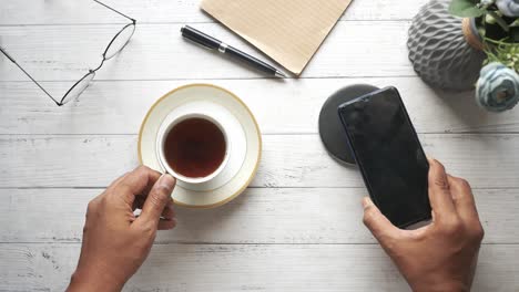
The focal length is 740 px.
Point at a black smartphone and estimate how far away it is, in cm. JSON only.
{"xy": [388, 155], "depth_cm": 83.9}
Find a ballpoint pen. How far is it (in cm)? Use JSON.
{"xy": [229, 51], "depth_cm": 88.1}
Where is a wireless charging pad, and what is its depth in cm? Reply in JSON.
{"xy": [335, 124], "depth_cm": 88.0}
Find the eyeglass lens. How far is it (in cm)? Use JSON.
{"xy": [78, 87], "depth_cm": 89.7}
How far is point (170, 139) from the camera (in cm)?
81.9
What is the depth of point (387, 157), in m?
0.839
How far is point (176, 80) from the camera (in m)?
0.894
